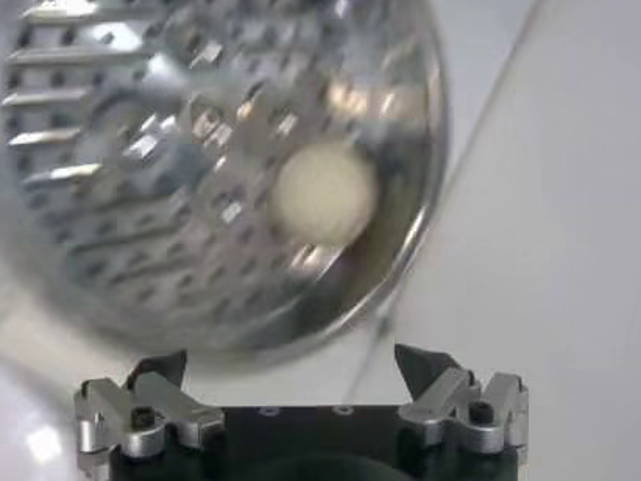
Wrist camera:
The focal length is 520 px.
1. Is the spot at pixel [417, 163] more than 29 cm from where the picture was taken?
Yep
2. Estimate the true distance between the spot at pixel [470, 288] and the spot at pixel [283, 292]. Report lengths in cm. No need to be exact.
28 cm
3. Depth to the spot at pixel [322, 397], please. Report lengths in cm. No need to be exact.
57 cm
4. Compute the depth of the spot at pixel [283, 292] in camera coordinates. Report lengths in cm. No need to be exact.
37 cm
